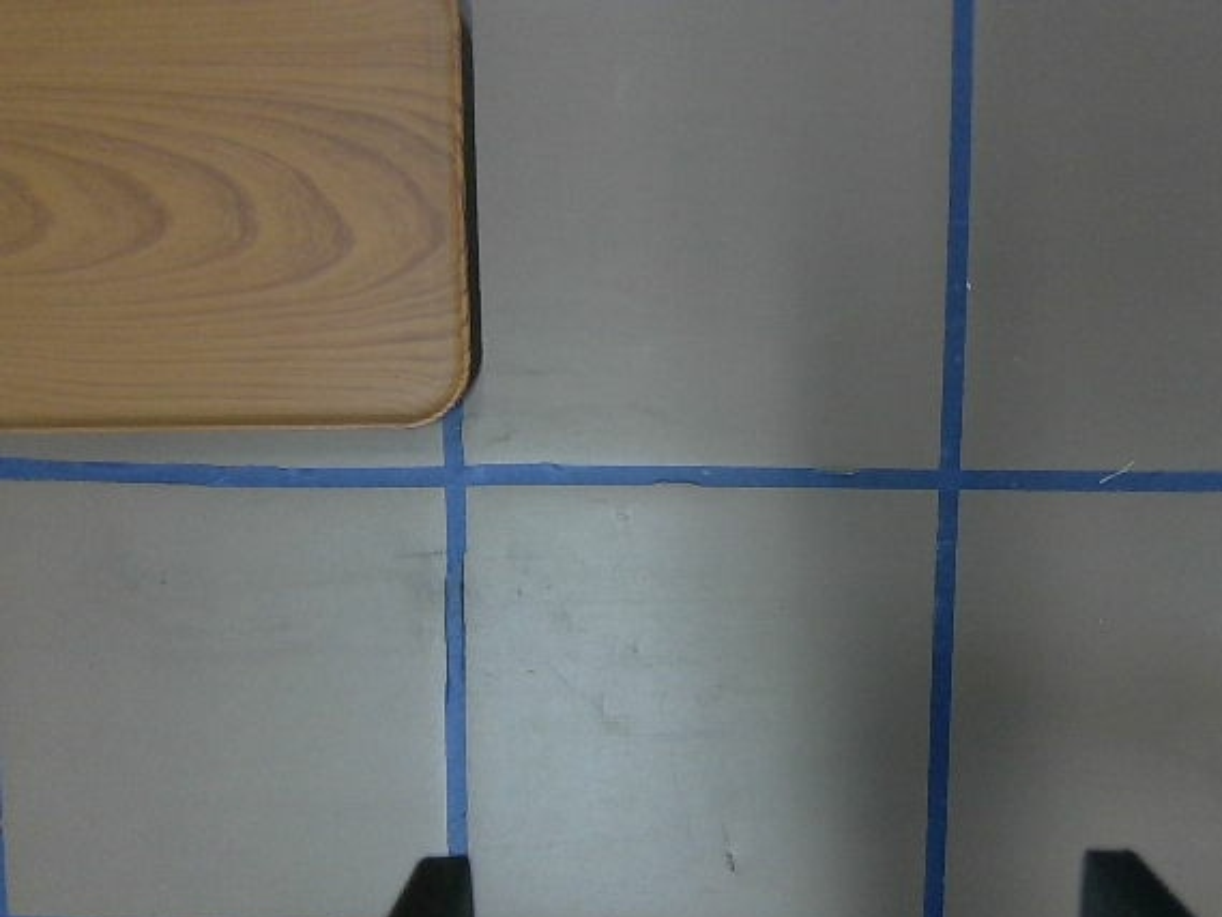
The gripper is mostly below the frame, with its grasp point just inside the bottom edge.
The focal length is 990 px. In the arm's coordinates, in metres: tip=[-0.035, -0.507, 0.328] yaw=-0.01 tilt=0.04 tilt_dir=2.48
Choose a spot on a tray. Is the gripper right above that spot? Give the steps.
Tray: pixel (237, 230)
Going straight down, the gripper lands at: (740, 580)
Error right in the image ≈ -0.243 m
Error up in the image ≈ 0.172 m
Image right, in the arm's axes = (cos(yaw), sin(yaw)) = (cos(-0.01), sin(-0.01)) = (1.000, -0.010)
Image up, in the arm's axes = (-sin(yaw), cos(yaw)) = (0.010, 1.000)
Move = error right * image right + error up * image up = -0.243 * (1.000, -0.010) + 0.172 * (0.010, 1.000) = (-0.241, 0.174) m
Goal = tip + move = (-0.035, -0.507) + (-0.241, 0.174) = (-0.276, -0.333) m
Length of the move = sqrt((-0.241)^2 + 0.174^2) = 0.297 m
Lined up (within 0.02 m)? 0.297 >= 0.02, so no
